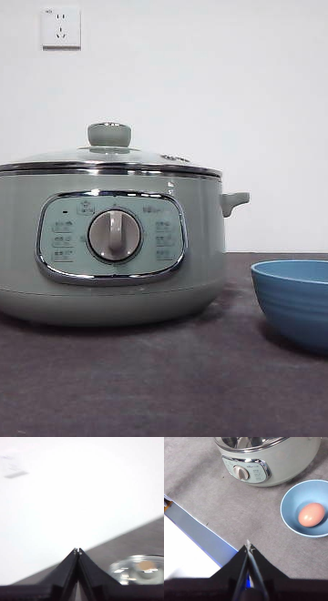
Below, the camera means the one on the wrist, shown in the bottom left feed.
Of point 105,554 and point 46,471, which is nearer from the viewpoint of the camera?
point 46,471

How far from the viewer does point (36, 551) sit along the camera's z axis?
2.697ft

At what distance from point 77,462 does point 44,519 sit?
1.043ft

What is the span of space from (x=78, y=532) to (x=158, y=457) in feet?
1.989

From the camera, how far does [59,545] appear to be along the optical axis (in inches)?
33.92

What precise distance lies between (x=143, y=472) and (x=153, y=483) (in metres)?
0.100

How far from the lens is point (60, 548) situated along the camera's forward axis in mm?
866

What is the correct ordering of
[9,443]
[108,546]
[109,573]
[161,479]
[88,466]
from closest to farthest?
1. [109,573]
2. [9,443]
3. [88,466]
4. [108,546]
5. [161,479]

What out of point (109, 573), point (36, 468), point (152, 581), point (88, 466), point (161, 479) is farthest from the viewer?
point (161, 479)

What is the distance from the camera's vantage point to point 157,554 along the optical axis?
0.702 metres

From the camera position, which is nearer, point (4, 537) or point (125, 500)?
point (4, 537)

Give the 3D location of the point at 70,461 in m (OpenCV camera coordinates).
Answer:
(-0.052, -0.266, 0.756)

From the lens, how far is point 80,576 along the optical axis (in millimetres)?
106

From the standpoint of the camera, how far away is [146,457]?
2.925 feet

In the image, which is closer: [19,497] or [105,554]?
[19,497]

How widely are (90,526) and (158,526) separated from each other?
0.379m

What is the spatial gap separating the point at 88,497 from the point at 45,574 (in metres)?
0.448

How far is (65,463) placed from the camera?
0.749 meters

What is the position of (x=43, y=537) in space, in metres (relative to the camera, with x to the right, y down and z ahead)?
(-0.193, 0.092, 0.818)

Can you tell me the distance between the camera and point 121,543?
865 mm

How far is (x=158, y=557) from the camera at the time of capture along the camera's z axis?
482 millimetres

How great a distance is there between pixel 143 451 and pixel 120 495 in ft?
0.832

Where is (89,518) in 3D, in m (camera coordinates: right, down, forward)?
(0.042, -0.001, 0.880)
